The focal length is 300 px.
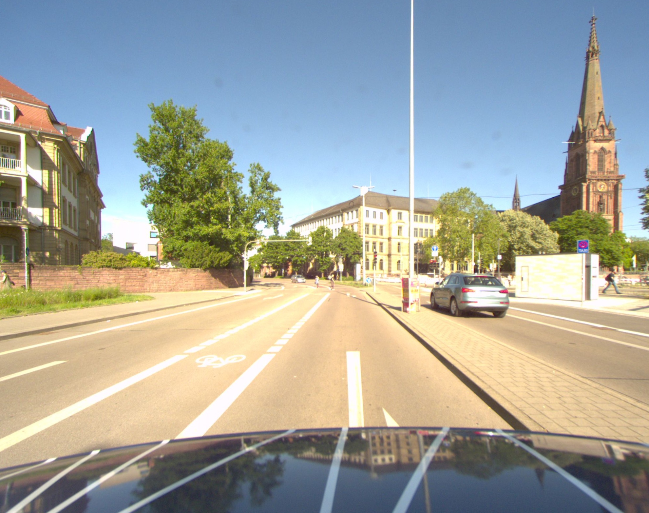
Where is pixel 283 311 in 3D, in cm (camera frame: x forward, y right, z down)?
(1419, -190, 265)

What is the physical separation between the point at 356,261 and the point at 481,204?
29.5 metres

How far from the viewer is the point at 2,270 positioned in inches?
826

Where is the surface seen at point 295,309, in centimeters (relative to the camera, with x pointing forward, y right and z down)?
(1516, -142, 270)

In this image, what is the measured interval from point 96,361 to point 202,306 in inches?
442

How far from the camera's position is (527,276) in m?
18.5

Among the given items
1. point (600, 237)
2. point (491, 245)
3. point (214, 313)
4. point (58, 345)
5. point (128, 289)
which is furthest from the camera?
point (600, 237)

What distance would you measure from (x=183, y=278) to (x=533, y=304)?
28.8 m

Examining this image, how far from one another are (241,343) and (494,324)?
7.90 meters

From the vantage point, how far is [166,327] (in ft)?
35.4

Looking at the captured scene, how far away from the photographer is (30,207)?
31.6 m

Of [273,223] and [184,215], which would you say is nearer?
[184,215]

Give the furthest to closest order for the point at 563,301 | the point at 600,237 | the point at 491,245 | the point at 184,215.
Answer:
1. the point at 600,237
2. the point at 491,245
3. the point at 184,215
4. the point at 563,301

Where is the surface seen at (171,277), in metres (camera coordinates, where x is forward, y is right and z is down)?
(28.73, -14.06, 2.01)

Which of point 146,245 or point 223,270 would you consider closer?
point 223,270

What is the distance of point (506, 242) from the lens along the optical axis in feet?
193

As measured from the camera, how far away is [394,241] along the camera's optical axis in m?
79.0

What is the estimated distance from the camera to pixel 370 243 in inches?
3063

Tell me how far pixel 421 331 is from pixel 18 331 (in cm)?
1235

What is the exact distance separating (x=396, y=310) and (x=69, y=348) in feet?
33.9

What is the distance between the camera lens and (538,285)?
704 inches

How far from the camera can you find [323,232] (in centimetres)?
8085

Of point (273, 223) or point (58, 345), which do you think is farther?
point (273, 223)
